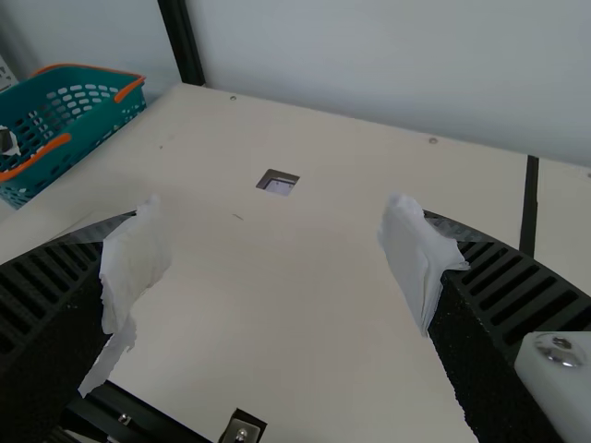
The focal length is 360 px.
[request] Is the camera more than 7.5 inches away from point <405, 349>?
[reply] yep
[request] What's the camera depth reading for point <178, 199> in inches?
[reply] approx. 24.5 inches
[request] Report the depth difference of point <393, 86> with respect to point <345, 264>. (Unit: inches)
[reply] approx. 7.2 inches
